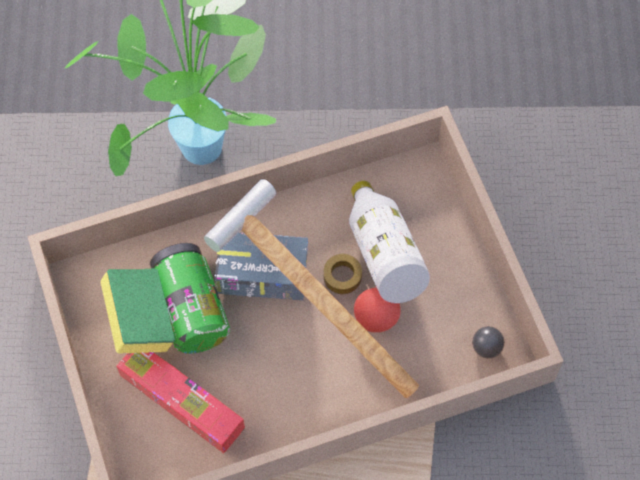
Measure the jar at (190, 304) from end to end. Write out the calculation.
Real span: about 14.7 cm
Opposite edges: (171, 245), (206, 350)
Apparent span = sqrt((206 - 171)^2 + (350 - 245)^2) = 111 px
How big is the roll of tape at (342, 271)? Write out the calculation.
Real span: about 5.5 cm
Opposite edges: (342, 254), (342, 293)
Apparent span = 293 - 254 = 39 px
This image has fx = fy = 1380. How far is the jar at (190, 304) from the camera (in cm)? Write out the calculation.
Distance = focal length * real span / apparent span = 1380 * 14.7 / 111 = 182.8 cm
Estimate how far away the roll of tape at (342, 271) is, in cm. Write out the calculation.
Distance = focal length * real span / apparent span = 1380 * 5.5 / 39 = 194.6 cm
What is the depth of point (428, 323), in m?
1.860
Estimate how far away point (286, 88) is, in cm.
285.4
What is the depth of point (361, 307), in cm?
181.3
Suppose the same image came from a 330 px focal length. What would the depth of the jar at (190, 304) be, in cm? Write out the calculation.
Distance = focal length * real span / apparent span = 330 * 14.7 / 111 = 43.7 cm
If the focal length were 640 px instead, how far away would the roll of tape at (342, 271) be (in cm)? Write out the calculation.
Distance = focal length * real span / apparent span = 640 * 5.5 / 39 = 90.3 cm
